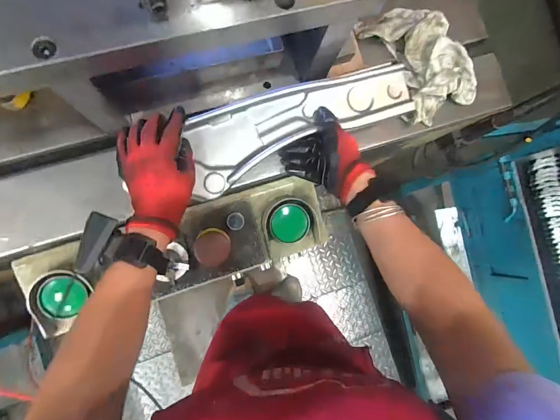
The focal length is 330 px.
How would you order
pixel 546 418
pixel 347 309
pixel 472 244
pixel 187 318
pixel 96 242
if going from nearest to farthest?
1. pixel 546 418
2. pixel 96 242
3. pixel 472 244
4. pixel 187 318
5. pixel 347 309

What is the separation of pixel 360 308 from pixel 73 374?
3.924 ft

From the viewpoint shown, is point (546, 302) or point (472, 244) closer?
point (546, 302)

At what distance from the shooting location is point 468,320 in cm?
31.1

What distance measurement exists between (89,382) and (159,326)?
1002 mm

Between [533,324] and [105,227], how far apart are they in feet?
3.109

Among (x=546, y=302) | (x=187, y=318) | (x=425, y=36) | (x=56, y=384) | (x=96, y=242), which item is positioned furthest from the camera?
(x=187, y=318)

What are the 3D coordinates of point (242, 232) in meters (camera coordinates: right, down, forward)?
(-0.064, 0.039, 0.580)

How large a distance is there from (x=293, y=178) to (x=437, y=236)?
1.205 metres

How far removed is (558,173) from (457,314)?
82.0 centimetres

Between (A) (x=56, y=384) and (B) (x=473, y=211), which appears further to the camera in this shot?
(B) (x=473, y=211)

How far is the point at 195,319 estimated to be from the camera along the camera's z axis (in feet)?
3.825

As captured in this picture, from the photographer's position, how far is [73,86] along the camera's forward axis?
1.285 ft

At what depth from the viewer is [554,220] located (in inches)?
35.31

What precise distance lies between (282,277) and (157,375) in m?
0.566

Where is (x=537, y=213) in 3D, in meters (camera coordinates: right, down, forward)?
(0.730, 0.011, 0.931)

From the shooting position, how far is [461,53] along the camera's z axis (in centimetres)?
57.9

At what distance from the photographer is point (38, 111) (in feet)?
1.621

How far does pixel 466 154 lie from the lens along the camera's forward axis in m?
0.882

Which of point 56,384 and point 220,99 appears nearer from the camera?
point 56,384

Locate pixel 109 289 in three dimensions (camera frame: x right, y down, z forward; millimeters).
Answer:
(-179, 83, 355)

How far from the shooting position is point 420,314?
0.353 m

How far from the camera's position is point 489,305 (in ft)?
3.060
